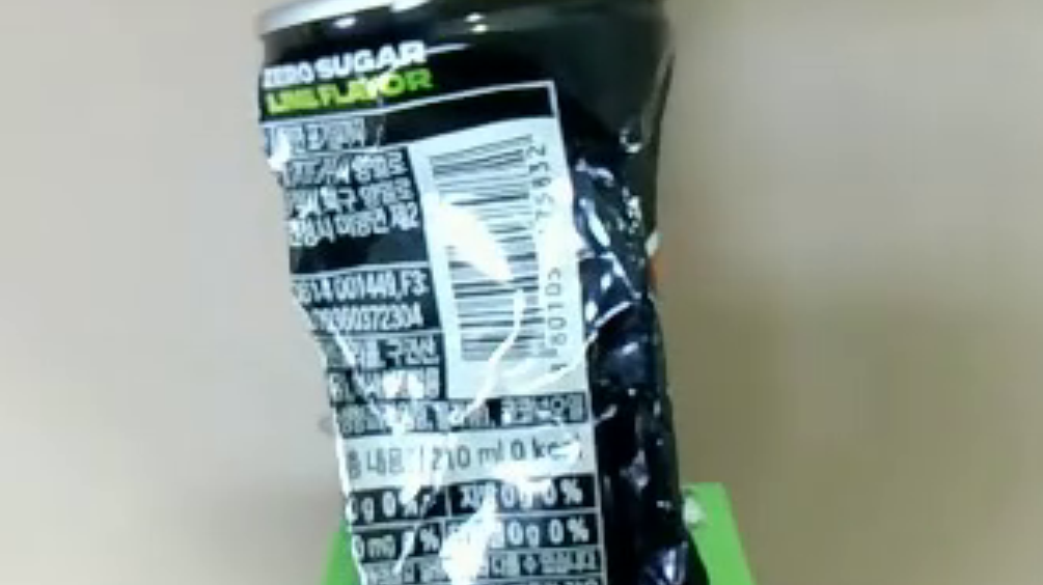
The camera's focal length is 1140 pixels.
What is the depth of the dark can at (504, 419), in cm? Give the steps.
Physical size: about 3.7 cm
Opposite edges: (337, 429), (666, 410)
Size in the image = sqrt((666 - 337)^2 + (429 - 410)^2) = 330 px
Depth = focal length * physical size / size in the image = 1140 * 3.7 / 330 = 12.8 cm
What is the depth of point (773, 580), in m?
0.168
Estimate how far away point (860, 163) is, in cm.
15.6
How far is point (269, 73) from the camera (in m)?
0.121
